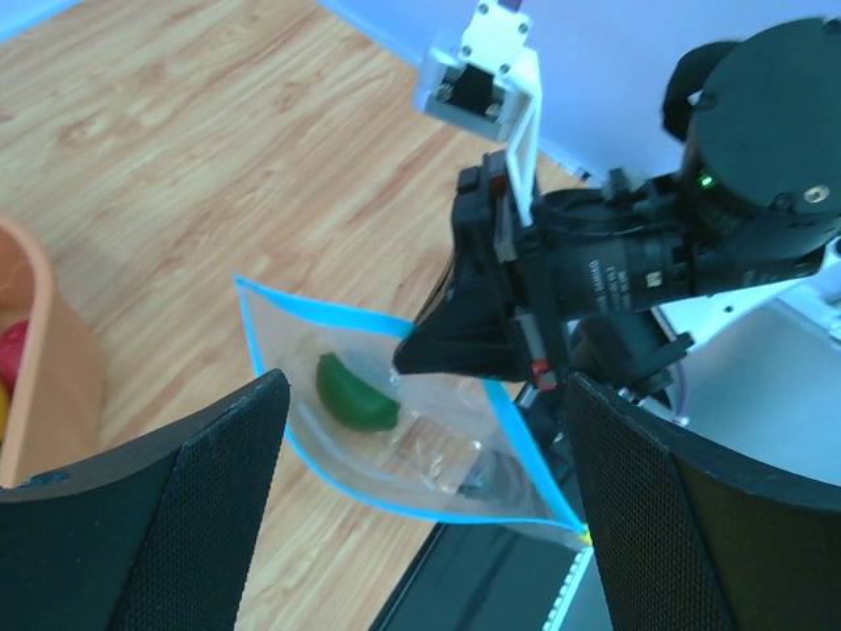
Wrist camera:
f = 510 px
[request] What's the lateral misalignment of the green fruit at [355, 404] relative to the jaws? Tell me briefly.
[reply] Probably 2.5 inches to the left.
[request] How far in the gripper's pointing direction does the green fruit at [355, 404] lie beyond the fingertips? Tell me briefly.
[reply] Still 5.9 inches.
